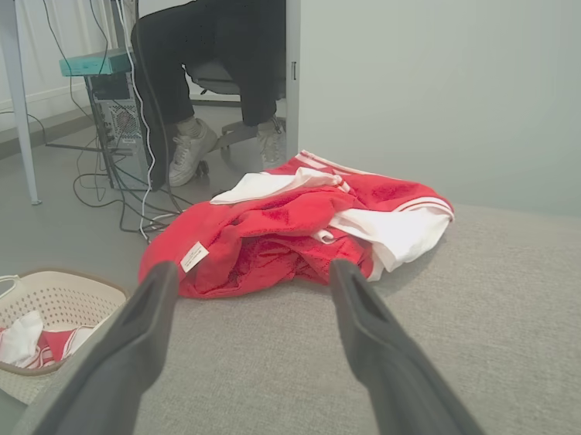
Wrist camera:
Input: If you measured from the camera, how much farther would the spot at pixel (6, 352) be than the spot at pixel (575, 407) (centimetres)? Answer in JSON.
Output: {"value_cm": 41.0}
Input: Find the distance between the spot at pixel (462, 314) and the camera. Answer in centimetres. Answer in JSON.
Output: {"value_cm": 31.2}
Input: Compare the depth of the spot at pixel (220, 422) and the spot at pixel (202, 134). Which is farther? Answer in JSON.
Output: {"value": "spot at pixel (202, 134)"}
Input: Range to the spot at pixel (242, 310) (centimetres)? Answer in JSON.
Output: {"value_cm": 32.1}
Input: What is the depth value of the spot at pixel (332, 212) (centimetres)? Answer in JSON.
Output: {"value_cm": 33.0}
